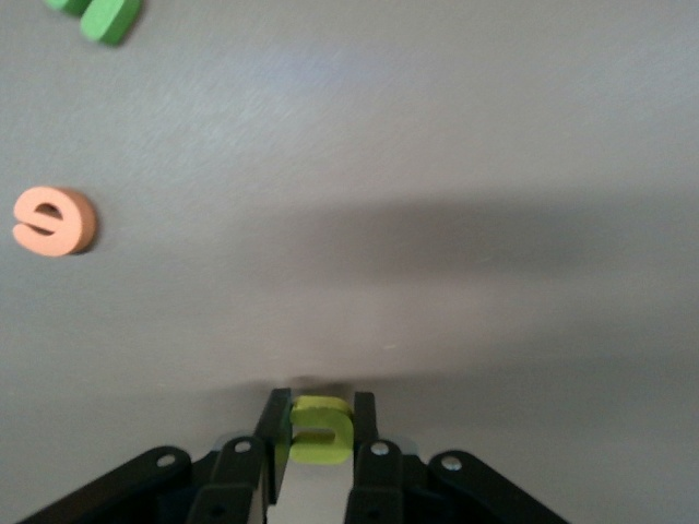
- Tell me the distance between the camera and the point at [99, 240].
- 16.3 cm
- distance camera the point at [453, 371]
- 16.8 cm
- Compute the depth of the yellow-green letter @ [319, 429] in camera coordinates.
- 16.1 cm
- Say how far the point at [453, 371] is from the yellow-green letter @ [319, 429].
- 5.7 cm
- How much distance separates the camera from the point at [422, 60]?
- 14.6 cm
